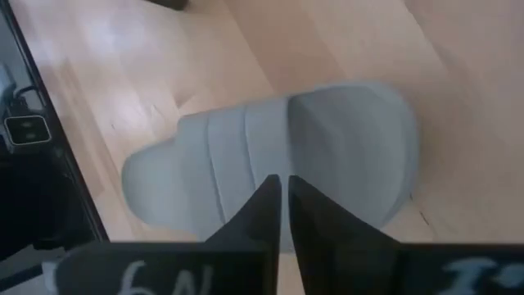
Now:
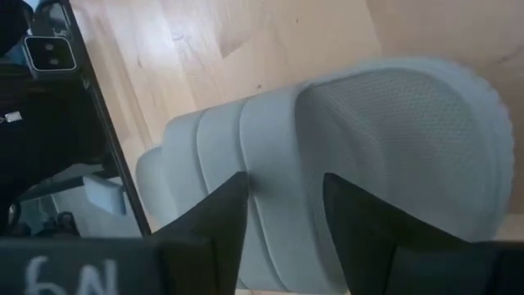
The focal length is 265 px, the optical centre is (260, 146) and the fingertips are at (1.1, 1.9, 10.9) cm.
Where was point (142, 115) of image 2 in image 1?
[116, 169]
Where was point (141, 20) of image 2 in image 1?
[114, 96]
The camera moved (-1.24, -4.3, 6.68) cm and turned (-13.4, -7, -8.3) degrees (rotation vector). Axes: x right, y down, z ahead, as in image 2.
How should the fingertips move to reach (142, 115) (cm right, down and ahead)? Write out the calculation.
Match in image 1: (116, 169)
Lens distortion: small
Without the rotation = (116, 169) rotated by (13.4, 7, 8.3) degrees = (156, 89)
Shift in y = 89 - 115 = -26 px
Pixels from centre = 89 - 146 = -57 px
Depth = (focal length × move down - pixels from centre × move ahead) / shift = (265 × (-4.3) - (-57) × 6.68) / (-26) = (-1139.5 - (-380.76)) / (-26) = -758.74 / (-26) = 29.2 cm
Right of the camera = (x - centre x) × depth / focal length = (142 - 260) × 29.2 / 265 = -13.0 cm
Down from the camera = (y - centre y) × depth / focal length = (115 - 146) × 29.2 / 265 = -3.4 cm
Offset = (right, down, depth) - fingertips = (-13.0, -3.4, 29.2) - (1.1, 1.9, 10.9) = (-14.1, -5.3, 18.3) cm
Would closing now pinch that exact spot? no
